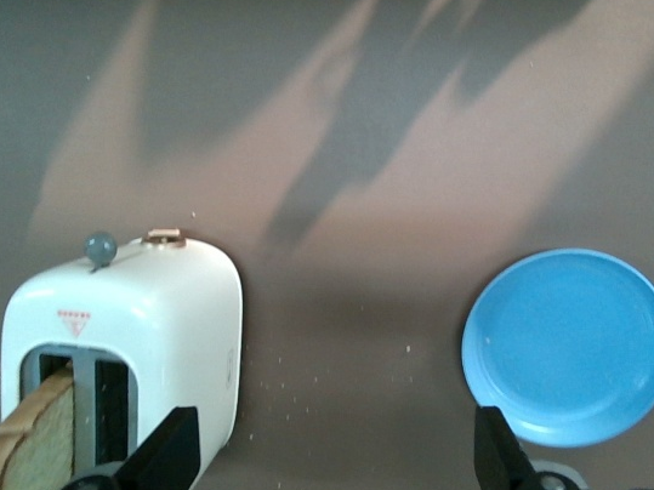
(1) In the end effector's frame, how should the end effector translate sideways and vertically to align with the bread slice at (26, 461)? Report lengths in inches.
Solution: It's 8.1in left and 3.5in down.
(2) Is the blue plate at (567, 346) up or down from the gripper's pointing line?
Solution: You'd move down.
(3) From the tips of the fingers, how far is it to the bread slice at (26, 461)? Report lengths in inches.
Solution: Around 10.1in, I'd say.
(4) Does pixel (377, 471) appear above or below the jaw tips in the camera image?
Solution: Pixel (377, 471) appears below the jaw tips in the camera image.
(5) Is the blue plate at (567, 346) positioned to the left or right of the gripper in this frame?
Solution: I'd say right.
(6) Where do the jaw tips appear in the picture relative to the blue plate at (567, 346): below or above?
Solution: The jaw tips appear below the blue plate at (567, 346) in the picture.
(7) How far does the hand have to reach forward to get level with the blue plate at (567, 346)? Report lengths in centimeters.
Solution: Looks like 29.9cm.
